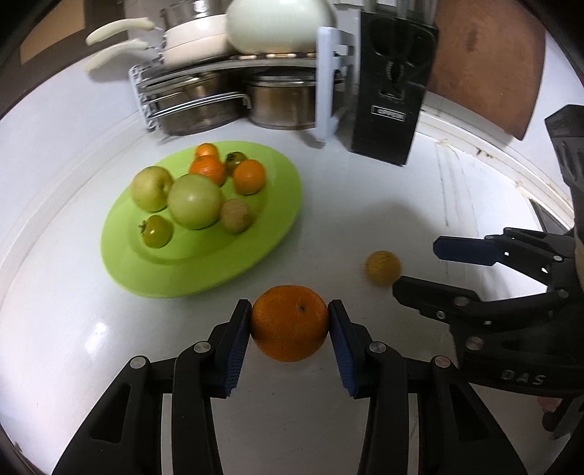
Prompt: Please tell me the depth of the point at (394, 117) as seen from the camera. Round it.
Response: 22 centimeters

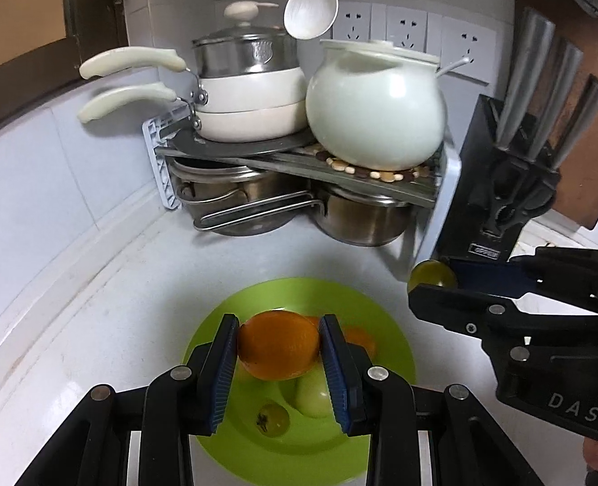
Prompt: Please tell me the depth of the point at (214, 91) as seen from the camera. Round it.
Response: 28 centimeters

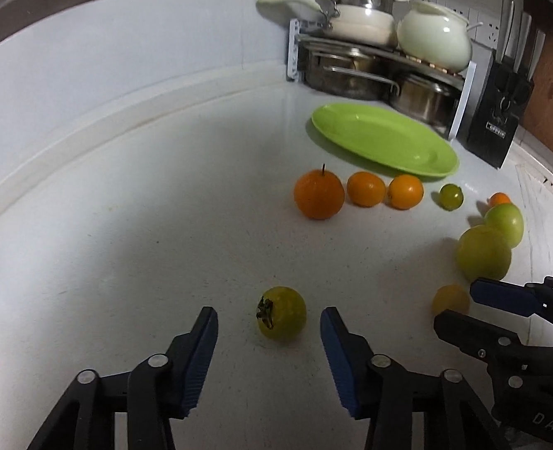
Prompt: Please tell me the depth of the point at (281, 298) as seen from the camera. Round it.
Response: 13 centimeters

